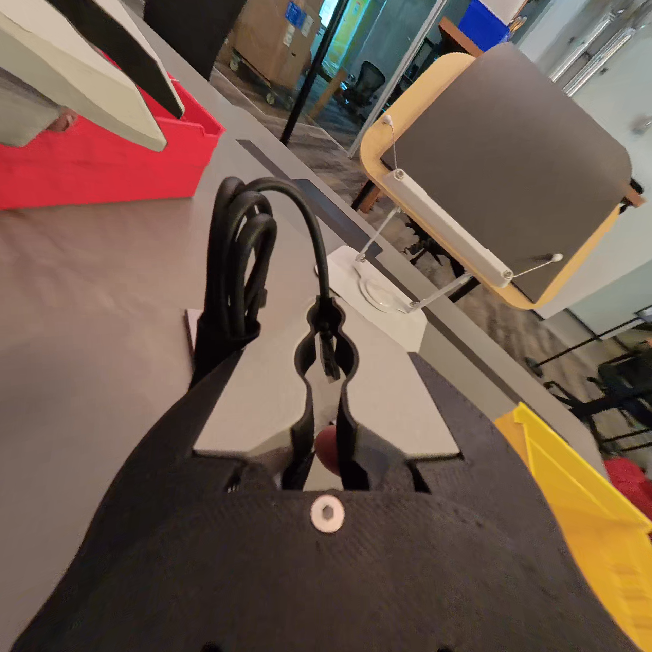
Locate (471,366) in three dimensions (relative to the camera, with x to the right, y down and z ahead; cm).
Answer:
(29.0, 8.1, 54.6)

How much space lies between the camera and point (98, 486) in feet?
0.561

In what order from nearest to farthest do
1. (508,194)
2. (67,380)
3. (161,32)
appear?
(67,380) → (508,194) → (161,32)

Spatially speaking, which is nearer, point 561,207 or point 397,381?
point 397,381

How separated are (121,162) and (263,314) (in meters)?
0.205

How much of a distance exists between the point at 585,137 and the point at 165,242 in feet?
2.051

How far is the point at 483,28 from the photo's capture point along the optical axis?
118.9 cm

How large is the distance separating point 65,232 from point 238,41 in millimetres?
4168

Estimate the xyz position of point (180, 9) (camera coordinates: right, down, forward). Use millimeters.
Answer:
(-483, -1048, 905)

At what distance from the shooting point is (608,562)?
321mm

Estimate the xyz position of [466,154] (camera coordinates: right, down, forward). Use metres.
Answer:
(0.191, -0.233, 0.372)

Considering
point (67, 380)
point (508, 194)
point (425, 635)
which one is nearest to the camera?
point (425, 635)

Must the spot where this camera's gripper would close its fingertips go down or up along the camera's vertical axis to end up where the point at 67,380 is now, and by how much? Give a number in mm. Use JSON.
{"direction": "down", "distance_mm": 53}

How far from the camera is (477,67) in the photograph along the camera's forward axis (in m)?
0.387

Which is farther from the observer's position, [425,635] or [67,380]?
[67,380]

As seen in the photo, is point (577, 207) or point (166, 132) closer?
point (166, 132)

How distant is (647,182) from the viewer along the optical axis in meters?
3.155

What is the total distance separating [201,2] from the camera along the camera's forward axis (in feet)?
2.848

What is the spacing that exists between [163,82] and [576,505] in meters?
0.575

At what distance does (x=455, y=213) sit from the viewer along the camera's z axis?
36.3 cm

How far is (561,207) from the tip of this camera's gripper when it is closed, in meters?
0.426

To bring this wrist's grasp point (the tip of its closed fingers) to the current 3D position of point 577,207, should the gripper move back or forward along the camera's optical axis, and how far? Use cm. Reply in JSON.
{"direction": "forward", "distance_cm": 23.1}

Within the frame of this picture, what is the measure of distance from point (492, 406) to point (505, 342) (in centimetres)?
286.4

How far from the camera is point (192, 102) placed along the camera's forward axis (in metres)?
0.331

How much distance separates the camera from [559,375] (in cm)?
322.3

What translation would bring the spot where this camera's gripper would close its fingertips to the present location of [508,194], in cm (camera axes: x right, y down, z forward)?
(25.0, -16.6, 22.1)

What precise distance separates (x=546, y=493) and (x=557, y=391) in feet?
10.734
